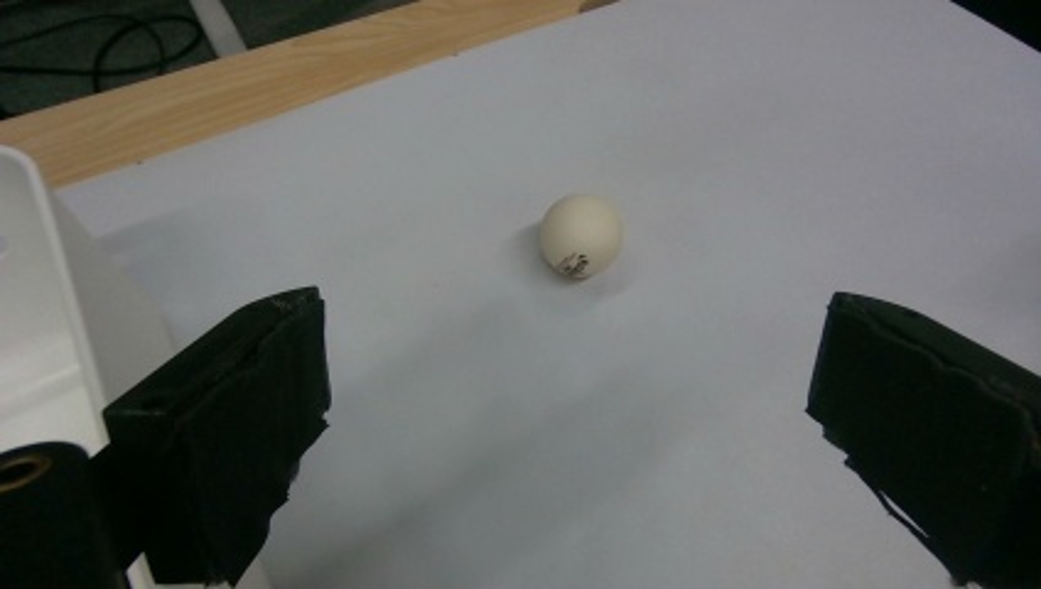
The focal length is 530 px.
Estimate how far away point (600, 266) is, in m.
0.253
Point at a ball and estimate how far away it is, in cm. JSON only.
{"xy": [583, 239], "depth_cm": 24.5}
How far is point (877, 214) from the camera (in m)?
0.313
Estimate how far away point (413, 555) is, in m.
0.200
